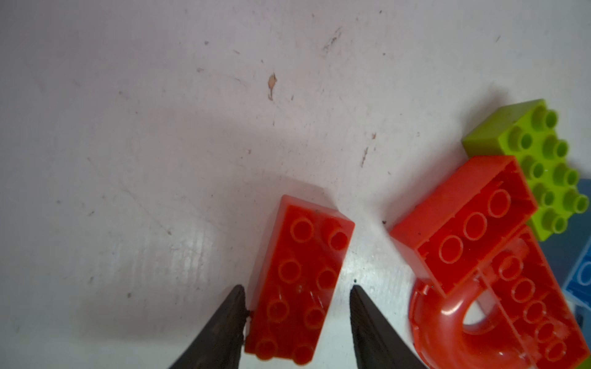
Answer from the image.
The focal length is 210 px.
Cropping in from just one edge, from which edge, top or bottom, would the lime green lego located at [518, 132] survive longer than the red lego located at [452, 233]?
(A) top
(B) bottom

(B)

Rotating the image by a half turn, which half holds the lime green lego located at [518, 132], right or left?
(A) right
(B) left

(B)

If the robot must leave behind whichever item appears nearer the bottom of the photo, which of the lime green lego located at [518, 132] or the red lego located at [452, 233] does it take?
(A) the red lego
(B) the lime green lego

(B)

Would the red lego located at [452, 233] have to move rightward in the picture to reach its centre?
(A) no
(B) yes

(A)

